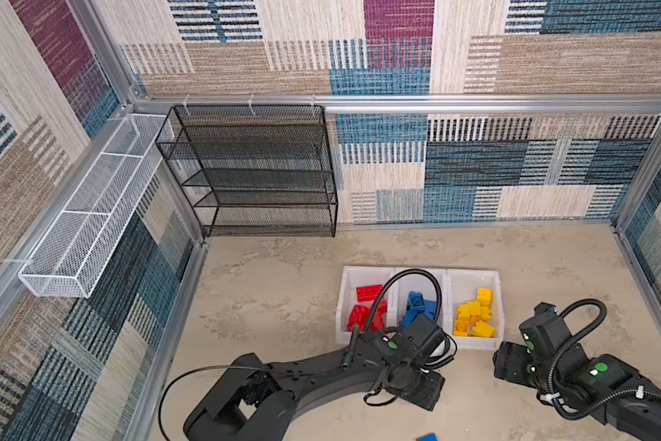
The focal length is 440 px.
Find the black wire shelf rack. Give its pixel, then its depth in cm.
(246, 170), 111.8 cm
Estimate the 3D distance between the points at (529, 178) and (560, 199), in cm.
12.1
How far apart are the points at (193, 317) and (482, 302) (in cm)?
69.1
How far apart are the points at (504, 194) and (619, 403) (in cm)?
75.5
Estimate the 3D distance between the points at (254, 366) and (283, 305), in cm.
58.9
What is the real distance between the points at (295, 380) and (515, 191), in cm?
88.2
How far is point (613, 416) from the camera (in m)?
0.561
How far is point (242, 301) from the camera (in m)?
1.075
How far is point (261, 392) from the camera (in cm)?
50.8
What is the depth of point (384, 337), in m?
0.674
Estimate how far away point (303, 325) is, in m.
1.039
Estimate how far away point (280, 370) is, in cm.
51.4
